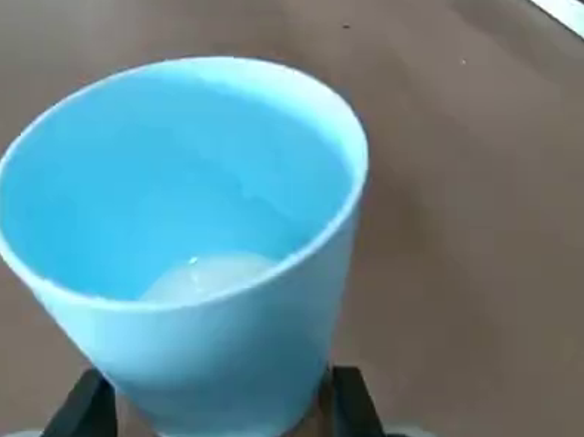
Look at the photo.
am i left of the blue ceramic cup
Format: JSON
Answer:
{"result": false}
Along the direction of approach, how far does the blue ceramic cup lie ahead of the tips in centimetres? Format: JSON
Answer:
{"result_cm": 2.0}
From the wrist camera's point of view, how high or low is the blue ceramic cup relative to the gripper's aim in centimetres? Format: JSON Positive means up.
Answer:
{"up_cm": 3.1}
